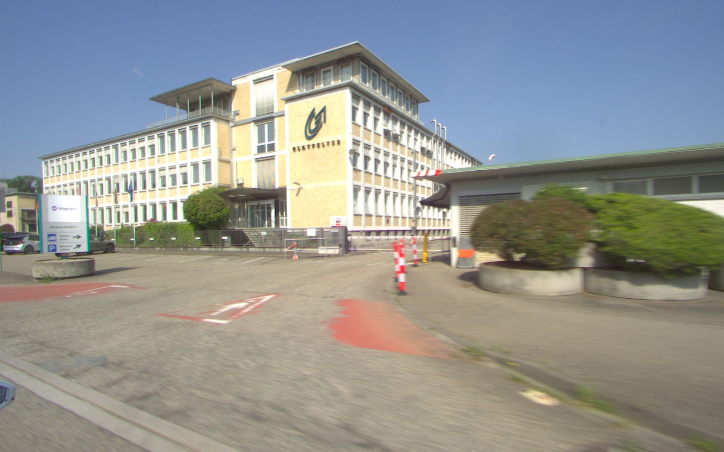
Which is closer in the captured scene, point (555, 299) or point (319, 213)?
point (555, 299)

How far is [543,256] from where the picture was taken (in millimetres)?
7833

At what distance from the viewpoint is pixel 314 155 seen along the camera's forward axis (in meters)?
30.2

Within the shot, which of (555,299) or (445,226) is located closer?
(555,299)

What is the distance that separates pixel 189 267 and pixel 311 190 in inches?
589

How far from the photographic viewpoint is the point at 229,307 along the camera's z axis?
763cm

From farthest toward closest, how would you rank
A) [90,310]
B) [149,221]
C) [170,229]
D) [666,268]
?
[149,221] → [170,229] → [90,310] → [666,268]

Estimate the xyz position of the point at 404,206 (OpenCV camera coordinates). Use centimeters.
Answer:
(412, -181, 3749)

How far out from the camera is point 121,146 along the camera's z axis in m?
43.2

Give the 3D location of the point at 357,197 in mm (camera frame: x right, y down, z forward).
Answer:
(-375, -2144, 30259)

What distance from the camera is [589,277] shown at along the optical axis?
830 centimetres

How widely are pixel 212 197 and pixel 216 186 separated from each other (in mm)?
5362

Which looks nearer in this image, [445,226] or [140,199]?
[140,199]

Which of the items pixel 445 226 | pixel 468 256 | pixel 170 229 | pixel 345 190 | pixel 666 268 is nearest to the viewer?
pixel 666 268

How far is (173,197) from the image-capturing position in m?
38.5

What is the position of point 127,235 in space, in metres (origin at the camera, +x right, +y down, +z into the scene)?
(-23.41, 0.92, 38.19)

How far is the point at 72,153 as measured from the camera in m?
48.7

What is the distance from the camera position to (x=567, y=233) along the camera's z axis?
24.8ft

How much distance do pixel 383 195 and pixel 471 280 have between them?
75.2ft

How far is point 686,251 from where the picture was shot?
6.87m

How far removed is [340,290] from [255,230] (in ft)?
75.5

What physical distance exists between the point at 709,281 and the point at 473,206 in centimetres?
649

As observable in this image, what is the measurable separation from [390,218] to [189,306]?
27241 mm
